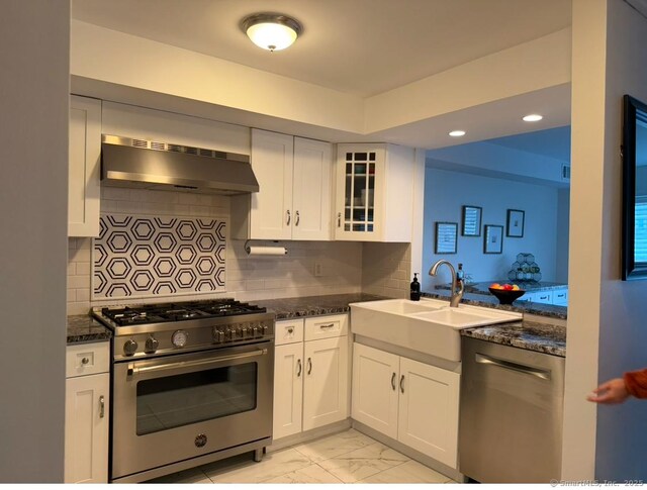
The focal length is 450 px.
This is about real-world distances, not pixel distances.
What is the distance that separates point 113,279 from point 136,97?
3.79 feet

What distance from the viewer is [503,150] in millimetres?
5309

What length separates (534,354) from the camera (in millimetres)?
2291

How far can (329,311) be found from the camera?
3262 mm

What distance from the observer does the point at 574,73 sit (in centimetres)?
189

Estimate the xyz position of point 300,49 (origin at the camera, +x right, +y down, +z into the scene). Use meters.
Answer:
(-0.13, -1.09, 2.50)

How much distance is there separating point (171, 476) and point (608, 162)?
112 inches

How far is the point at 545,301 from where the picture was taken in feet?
17.2

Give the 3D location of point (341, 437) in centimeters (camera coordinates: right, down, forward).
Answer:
(13, 141, 329)

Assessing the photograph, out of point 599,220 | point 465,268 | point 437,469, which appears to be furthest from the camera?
point 465,268

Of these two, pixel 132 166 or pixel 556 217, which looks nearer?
pixel 132 166

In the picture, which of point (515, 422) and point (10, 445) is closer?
point (10, 445)

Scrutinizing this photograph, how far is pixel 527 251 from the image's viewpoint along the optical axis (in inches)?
258

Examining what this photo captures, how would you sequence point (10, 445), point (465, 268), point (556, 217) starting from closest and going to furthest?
point (10, 445)
point (465, 268)
point (556, 217)

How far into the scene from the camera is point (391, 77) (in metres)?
2.89

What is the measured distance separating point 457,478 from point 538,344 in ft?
3.37

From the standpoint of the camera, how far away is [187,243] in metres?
3.20

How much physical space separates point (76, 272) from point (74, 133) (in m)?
0.84

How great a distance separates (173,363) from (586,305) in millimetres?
2088

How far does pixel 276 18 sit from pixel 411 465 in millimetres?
2718

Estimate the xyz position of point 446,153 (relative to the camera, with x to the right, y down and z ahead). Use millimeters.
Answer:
(1230, -922, 4508)

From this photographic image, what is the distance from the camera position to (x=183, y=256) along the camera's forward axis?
10.5 ft
